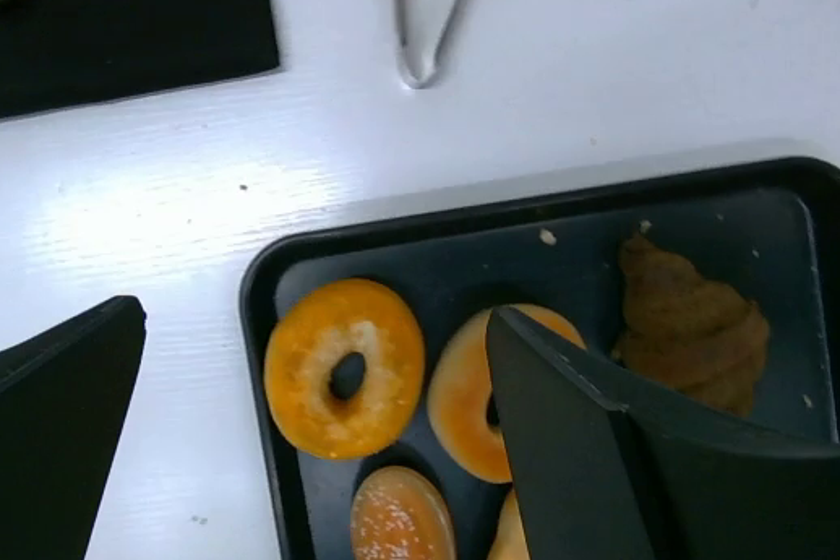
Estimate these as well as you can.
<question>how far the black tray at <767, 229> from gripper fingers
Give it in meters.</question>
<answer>0.327 m</answer>
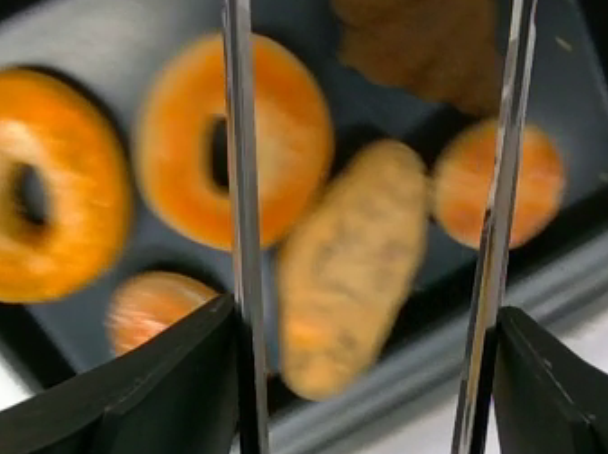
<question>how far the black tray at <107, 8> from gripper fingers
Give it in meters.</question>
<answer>0.228 m</answer>
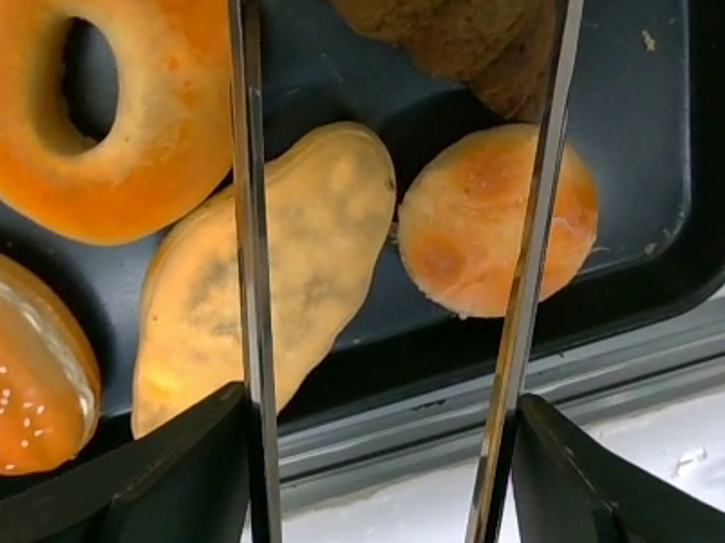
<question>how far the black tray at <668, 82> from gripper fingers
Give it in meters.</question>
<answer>0.175 m</answer>
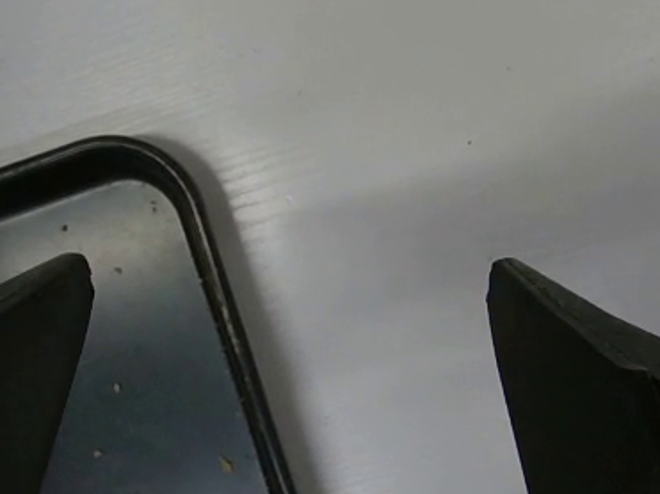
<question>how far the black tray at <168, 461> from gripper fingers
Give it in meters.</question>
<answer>0.175 m</answer>
